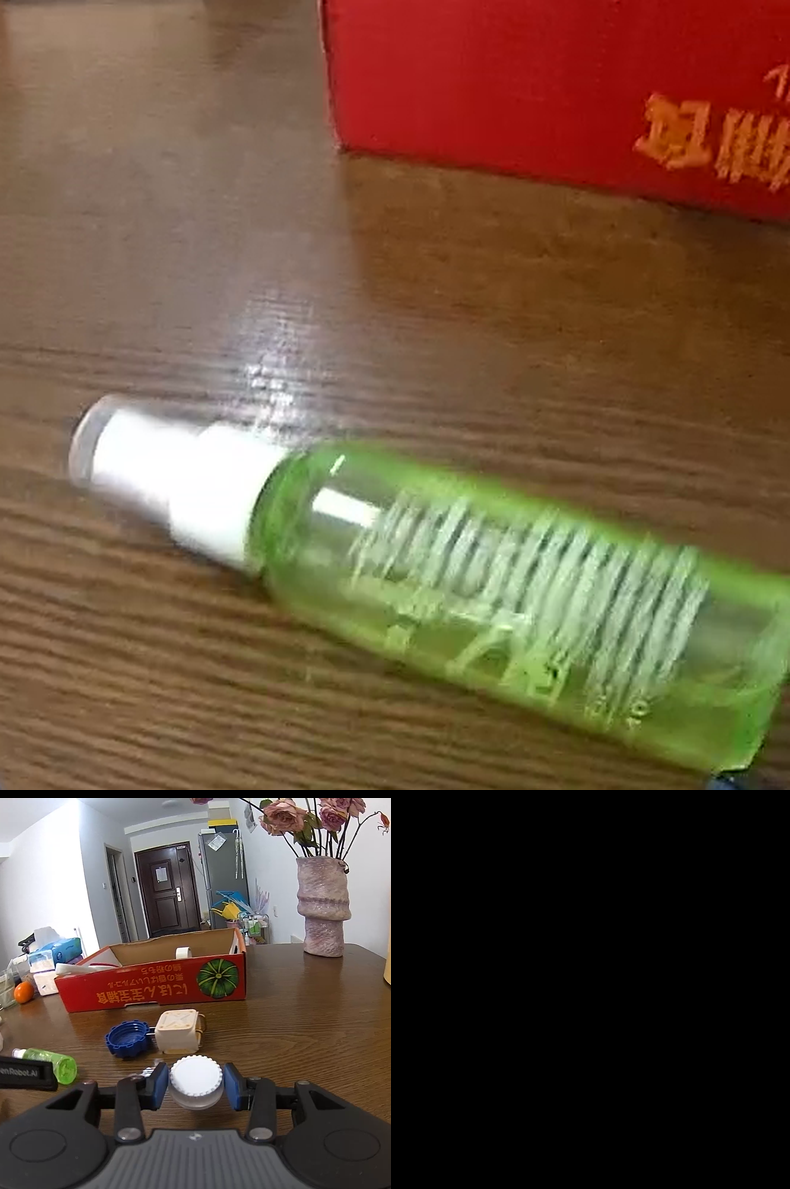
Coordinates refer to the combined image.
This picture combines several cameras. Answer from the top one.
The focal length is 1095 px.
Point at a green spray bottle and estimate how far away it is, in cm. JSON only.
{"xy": [479, 599], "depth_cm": 16.7}
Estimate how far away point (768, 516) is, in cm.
21.0
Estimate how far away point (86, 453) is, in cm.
20.5
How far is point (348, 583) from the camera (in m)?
0.175
